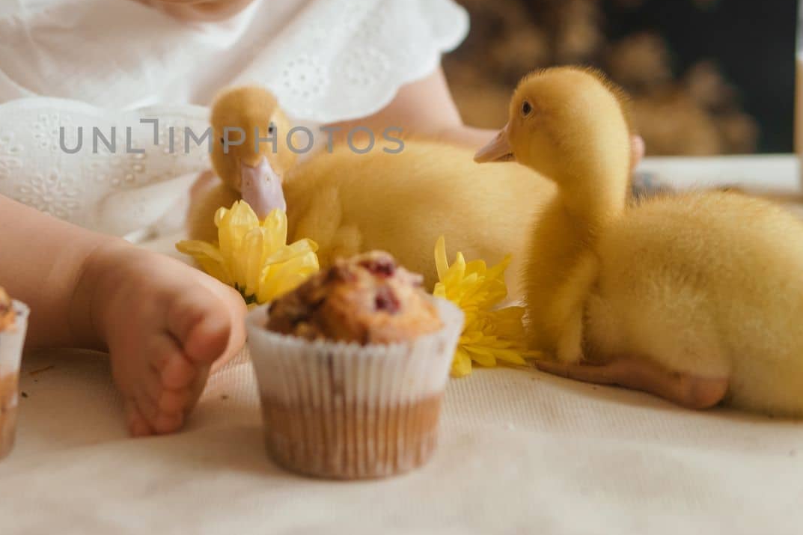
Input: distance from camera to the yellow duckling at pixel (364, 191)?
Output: 26.2 inches
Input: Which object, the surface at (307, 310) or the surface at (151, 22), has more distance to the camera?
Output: the surface at (151, 22)
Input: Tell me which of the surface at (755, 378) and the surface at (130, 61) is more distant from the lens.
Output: the surface at (130, 61)
